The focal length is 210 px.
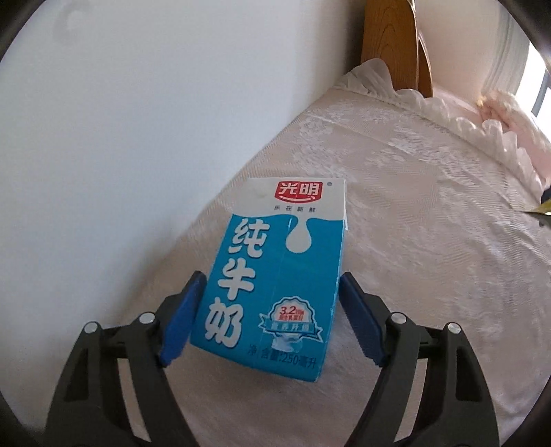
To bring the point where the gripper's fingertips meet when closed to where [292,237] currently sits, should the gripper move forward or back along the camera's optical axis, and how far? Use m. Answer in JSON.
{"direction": "back", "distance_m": 0.032}

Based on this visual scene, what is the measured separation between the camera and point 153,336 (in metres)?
0.061

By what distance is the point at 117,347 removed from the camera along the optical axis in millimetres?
53

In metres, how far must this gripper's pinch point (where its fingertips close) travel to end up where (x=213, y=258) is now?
0.046

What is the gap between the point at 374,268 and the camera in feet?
0.420

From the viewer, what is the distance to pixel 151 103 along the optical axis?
0.304ft

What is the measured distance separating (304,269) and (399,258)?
0.086 metres

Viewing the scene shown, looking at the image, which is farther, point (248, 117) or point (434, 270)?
point (248, 117)

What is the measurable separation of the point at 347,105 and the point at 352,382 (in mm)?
293

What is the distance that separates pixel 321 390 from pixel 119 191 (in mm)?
167

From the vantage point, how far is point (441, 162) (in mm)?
168

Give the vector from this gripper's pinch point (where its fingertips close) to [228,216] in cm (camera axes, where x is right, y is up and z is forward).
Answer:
(-3.4, 4.1, 3.4)

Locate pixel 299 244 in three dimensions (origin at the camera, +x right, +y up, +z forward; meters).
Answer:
(0.012, -0.009, 0.096)

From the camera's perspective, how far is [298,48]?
0.161 meters

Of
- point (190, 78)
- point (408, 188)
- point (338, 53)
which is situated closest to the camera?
point (190, 78)

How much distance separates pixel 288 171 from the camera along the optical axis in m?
0.183

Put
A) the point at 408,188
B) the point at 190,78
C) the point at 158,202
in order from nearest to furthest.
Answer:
the point at 190,78 < the point at 158,202 < the point at 408,188

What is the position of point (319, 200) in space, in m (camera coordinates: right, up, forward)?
(0.024, 0.012, 0.107)

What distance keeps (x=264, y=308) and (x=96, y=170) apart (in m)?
0.112

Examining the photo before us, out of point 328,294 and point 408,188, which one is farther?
point 408,188

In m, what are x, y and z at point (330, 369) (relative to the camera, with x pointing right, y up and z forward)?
(0.034, -0.085, 0.100)

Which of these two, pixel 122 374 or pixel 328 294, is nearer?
pixel 328 294

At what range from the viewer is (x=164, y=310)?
0.073 metres

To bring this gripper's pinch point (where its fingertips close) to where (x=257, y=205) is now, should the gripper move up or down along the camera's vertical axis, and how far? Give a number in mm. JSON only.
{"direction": "up", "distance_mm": 45}

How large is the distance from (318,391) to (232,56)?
0.748 ft

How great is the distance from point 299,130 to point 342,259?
15.0cm

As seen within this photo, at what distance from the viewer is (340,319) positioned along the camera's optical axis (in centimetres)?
11.5
